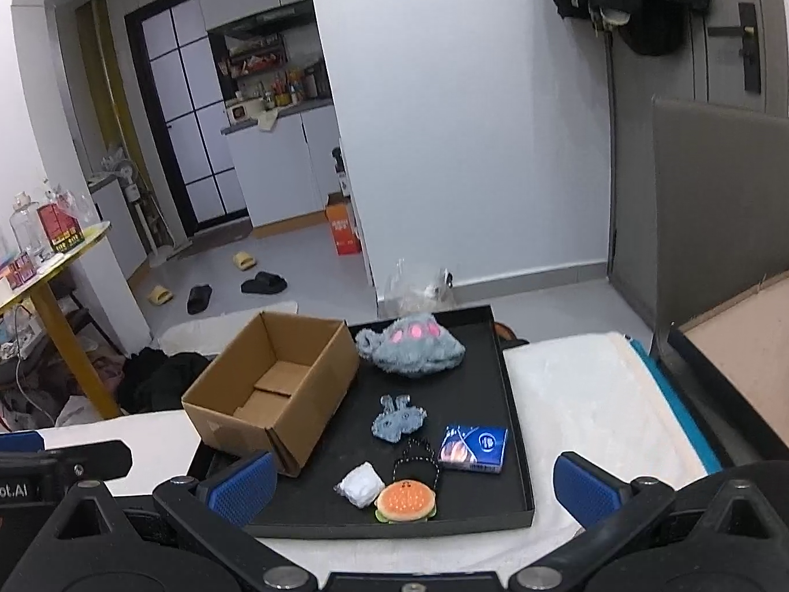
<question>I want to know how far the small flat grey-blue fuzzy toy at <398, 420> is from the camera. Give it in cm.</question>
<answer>52 cm</answer>
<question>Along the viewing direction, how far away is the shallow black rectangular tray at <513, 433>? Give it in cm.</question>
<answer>50 cm</answer>
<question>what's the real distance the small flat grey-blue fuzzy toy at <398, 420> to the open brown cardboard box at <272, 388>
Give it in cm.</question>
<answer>21 cm</answer>
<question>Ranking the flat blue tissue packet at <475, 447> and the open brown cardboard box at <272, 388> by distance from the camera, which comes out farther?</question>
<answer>The open brown cardboard box</answer>
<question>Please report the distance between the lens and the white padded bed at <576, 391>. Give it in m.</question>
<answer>0.51 m</answer>
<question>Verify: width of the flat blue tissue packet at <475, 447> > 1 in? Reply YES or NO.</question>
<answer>YES</answer>
